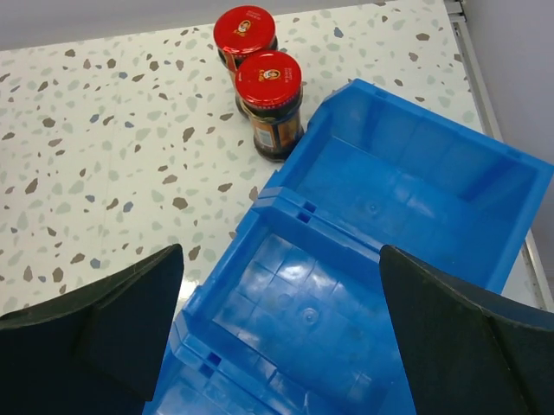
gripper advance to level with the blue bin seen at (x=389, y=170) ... 23.5 cm.
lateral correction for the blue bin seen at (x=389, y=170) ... Right.
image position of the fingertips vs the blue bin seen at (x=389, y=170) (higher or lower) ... Lower.
